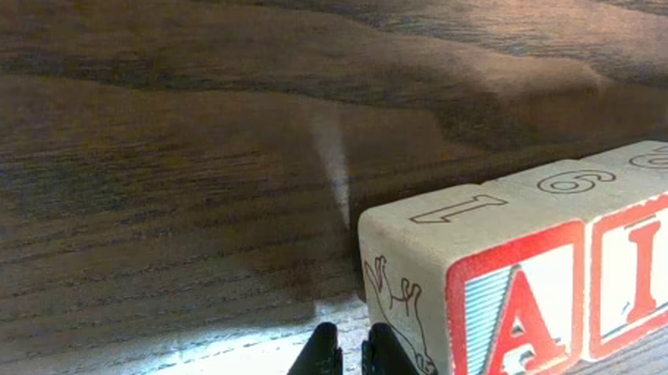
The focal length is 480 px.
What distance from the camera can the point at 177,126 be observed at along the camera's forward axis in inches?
3.25

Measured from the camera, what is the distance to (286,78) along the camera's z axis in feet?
0.285

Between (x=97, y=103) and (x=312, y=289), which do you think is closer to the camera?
(x=97, y=103)

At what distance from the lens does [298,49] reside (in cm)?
8.6

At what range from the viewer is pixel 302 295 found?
0.101 meters

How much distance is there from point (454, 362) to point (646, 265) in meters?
0.045

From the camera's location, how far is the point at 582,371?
0.480 feet

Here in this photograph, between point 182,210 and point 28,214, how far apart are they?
0.078 feet

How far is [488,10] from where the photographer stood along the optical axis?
0.098 m

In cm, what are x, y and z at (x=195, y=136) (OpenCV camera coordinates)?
(-2.4, -0.9, 8.4)

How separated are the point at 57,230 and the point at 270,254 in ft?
0.122

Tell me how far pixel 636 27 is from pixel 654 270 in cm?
6.3

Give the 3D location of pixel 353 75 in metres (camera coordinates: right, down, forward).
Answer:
(0.004, -0.022, 0.091)

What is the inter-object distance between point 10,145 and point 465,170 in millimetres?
86

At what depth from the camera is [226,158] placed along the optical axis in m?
0.087

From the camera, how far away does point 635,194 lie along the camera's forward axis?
88mm

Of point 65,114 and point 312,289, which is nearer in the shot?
point 65,114

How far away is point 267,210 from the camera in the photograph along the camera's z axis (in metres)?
0.093

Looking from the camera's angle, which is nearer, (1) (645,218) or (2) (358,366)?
(1) (645,218)

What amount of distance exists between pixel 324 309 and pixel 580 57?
8.4 centimetres

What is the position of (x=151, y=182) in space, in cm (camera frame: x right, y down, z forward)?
(-3.2, -0.1, 8.3)
